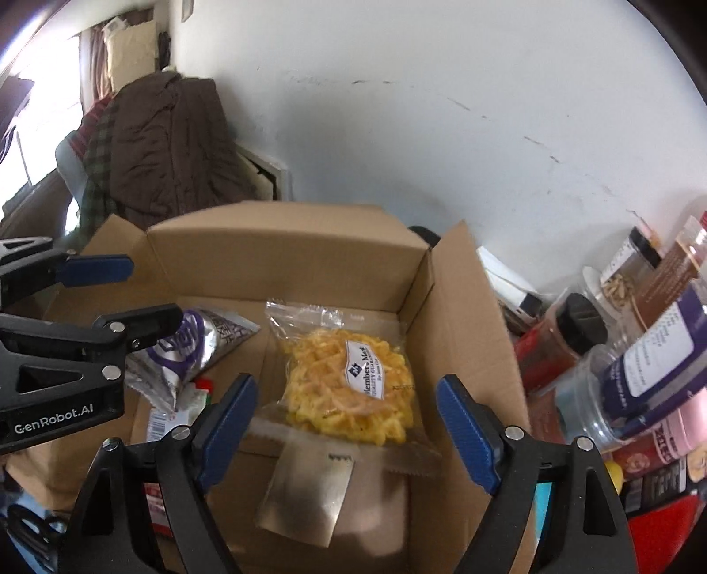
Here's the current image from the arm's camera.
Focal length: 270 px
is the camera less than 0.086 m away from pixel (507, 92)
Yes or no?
No
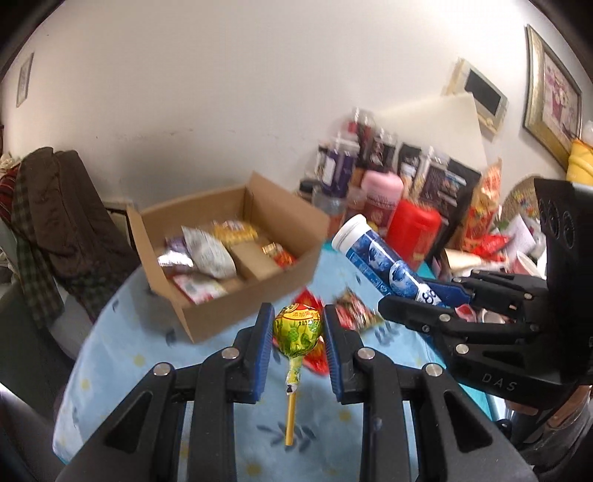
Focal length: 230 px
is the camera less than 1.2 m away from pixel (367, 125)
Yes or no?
Yes
